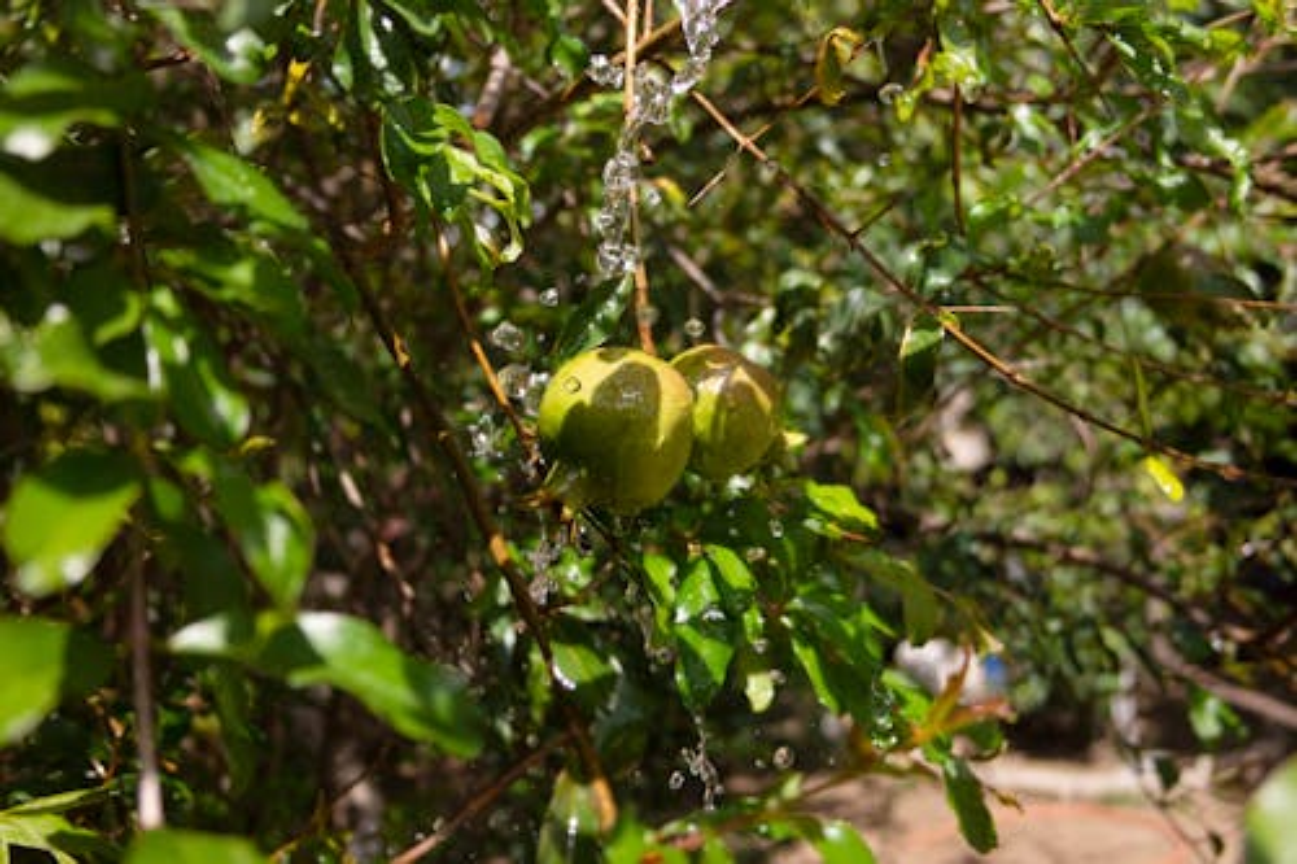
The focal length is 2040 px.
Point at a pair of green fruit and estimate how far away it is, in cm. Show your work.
Location: (652, 424)
Opposite edges: (543, 444), (776, 398)
Span in pixels = √((776 − 543)² + (444 − 398)²) = 237 px
Physical span ≈ 9.0 cm
Distance = focal length × physical span / span in pixels = 2040 × 9.0 / 237 = 77.5 cm
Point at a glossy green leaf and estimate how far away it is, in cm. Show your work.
Location: (348, 670)
Opposite edges: (193, 624), (483, 720)
Span in pixels = √((483 − 193)² + (720 − 624)²) = 305 px
Physical span ≈ 8.4 cm
Distance = focal length × physical span / span in pixels = 2040 × 8.4 / 305 = 56.2 cm
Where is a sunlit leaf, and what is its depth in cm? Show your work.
Location: (193, 374)
Opposite edges: (154, 294), (232, 447)
Span in pixels = √((232 − 154)² + (447 − 294)²) = 172 px
Physical span ≈ 5.0 cm
Distance = focal length × physical span / span in pixels = 2040 × 5.0 / 172 = 59.3 cm
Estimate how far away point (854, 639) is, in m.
0.813
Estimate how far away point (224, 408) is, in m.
0.598
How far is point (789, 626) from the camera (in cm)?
82.8
